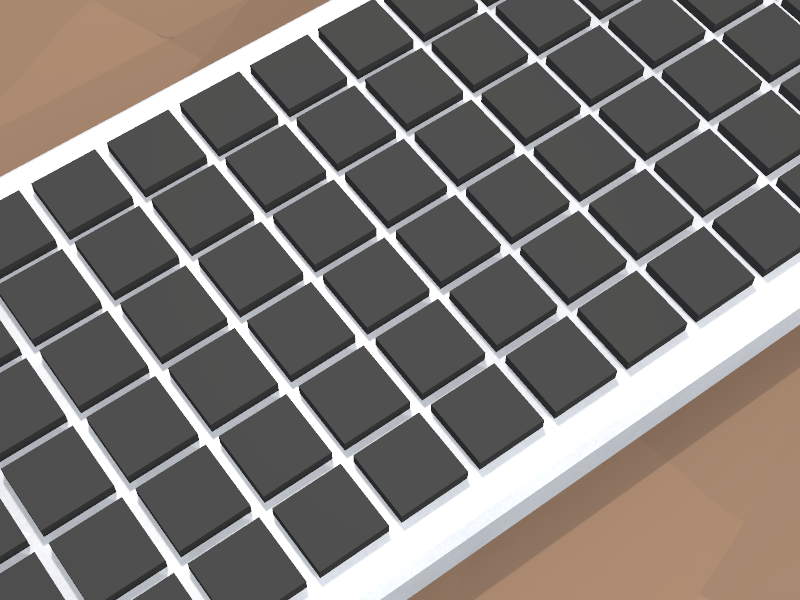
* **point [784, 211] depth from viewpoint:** 32.2 cm
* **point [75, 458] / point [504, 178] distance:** 11.0 cm
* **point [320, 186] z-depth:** 32.9 cm
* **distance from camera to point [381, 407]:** 29.7 cm
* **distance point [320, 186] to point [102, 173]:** 4.8 cm
